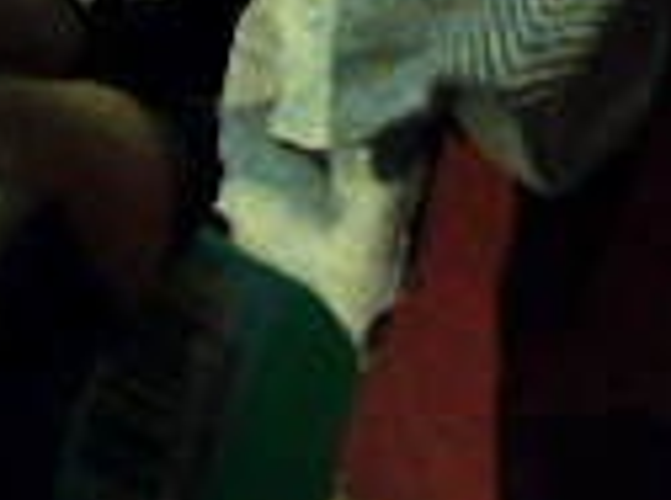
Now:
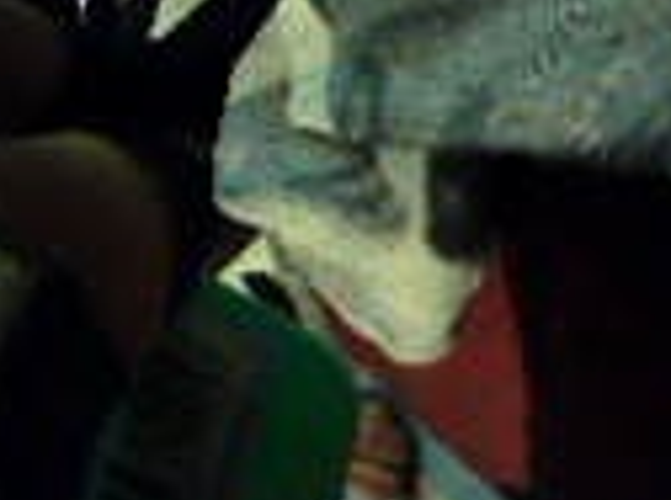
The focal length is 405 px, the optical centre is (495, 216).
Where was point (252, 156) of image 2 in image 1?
[240, 144]
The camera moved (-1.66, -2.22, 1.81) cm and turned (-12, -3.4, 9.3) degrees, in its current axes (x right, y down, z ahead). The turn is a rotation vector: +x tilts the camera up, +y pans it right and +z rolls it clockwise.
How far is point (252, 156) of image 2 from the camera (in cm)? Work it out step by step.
In image 1: (240, 144)
Lens distortion: too large to triangulate
Depth by eye ≈ 12.5 cm
